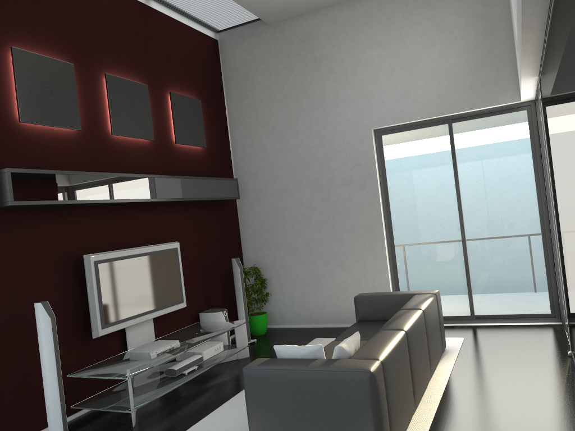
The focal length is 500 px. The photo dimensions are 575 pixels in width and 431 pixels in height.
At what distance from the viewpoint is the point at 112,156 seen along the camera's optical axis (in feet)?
17.9

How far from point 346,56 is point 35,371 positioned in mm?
5312

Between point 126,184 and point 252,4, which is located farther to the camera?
point 252,4

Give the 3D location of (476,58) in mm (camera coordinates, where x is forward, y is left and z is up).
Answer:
(6175, -2343, 1953)

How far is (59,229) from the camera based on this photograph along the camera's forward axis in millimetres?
4732

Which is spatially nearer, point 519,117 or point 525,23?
point 525,23

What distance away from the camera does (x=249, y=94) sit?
7.55 meters

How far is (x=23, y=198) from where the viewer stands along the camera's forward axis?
14.5ft

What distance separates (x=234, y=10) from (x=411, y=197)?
11.8 feet

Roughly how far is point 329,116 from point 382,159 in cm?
96

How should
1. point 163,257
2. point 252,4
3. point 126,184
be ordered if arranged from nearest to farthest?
1. point 126,184
2. point 163,257
3. point 252,4

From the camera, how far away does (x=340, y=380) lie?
3.04 metres

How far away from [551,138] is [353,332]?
8.37 ft

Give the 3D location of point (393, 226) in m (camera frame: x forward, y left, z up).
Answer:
(6.81, -1.45, -0.15)

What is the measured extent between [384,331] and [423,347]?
25.5 inches

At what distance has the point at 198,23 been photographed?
7275 mm

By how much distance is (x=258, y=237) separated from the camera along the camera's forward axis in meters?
7.59

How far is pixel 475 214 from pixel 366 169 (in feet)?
5.02

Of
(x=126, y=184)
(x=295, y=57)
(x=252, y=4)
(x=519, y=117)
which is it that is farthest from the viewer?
(x=295, y=57)

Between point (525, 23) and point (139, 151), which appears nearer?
point (525, 23)

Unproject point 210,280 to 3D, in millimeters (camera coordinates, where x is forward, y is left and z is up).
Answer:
(6881, 1059, -904)

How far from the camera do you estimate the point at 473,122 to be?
6346mm

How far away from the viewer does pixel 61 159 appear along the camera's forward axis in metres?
4.84
